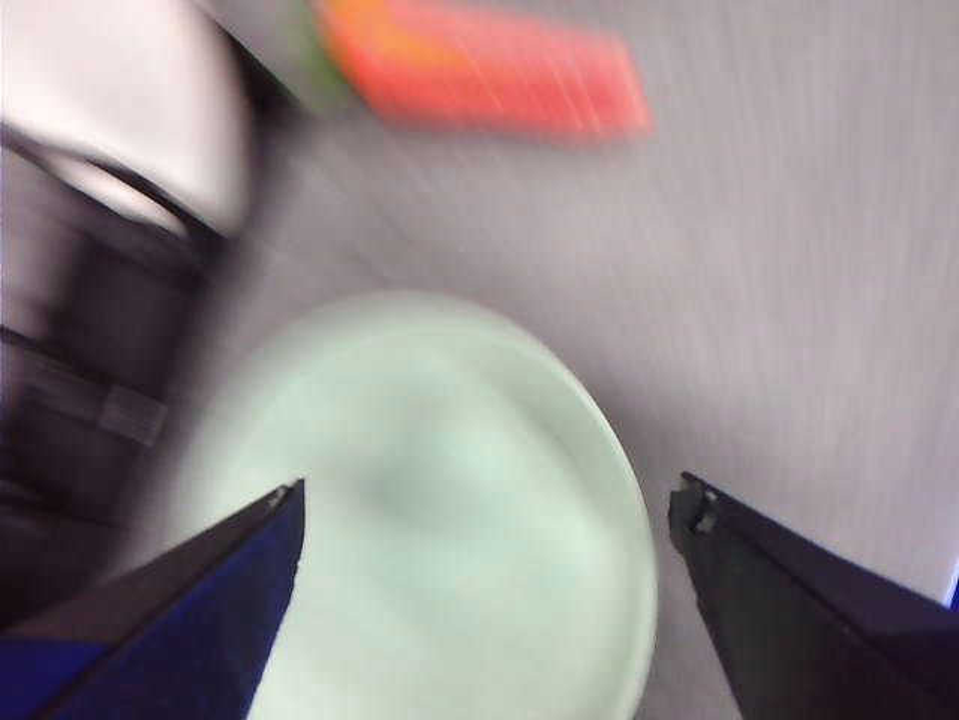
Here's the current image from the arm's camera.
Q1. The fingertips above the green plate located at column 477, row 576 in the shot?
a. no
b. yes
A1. b.

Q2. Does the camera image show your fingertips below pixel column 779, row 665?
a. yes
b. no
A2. b.

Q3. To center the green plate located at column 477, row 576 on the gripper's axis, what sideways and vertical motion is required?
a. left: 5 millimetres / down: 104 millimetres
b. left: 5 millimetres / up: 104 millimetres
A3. a.

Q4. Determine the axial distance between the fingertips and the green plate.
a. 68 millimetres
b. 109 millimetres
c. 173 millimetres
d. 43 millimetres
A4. b.

